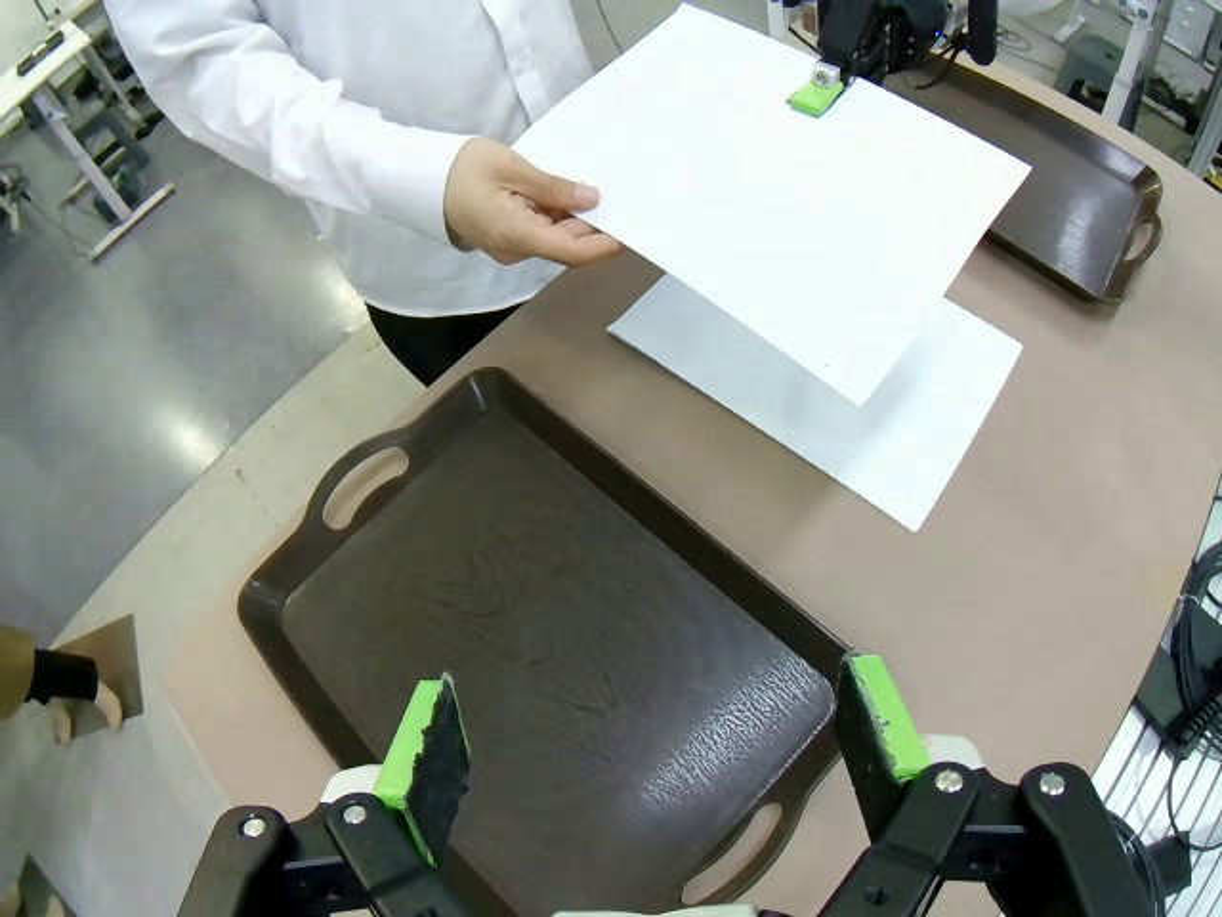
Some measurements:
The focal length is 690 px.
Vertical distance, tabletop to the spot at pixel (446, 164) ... 0.202 m.
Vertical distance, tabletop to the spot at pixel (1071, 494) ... 0.000 m.
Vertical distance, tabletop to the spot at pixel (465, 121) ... 0.118 m.
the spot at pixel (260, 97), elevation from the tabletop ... 0.244 m.
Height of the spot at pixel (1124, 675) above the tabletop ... 0.000 m.
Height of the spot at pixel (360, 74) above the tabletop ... 0.203 m.
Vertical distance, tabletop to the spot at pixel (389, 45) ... 0.215 m.
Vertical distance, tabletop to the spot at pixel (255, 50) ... 0.268 m.
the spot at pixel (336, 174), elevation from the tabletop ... 0.194 m.
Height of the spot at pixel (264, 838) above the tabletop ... 0.373 m.
